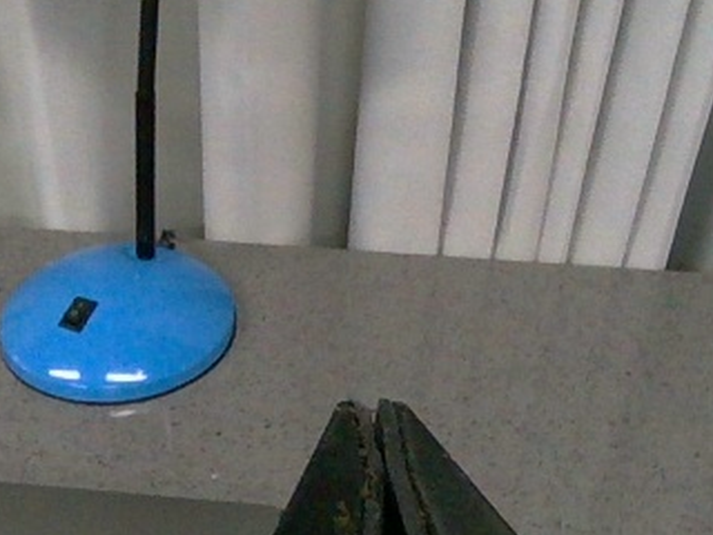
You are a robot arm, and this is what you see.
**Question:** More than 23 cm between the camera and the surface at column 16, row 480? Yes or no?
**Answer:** Yes

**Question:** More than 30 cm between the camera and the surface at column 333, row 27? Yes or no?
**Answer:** Yes

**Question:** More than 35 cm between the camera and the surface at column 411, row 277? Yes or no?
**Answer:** Yes

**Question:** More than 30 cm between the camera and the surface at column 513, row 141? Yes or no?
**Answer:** Yes

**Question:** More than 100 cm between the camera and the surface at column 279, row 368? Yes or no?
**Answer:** No

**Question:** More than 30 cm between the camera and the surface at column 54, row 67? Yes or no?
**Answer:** Yes

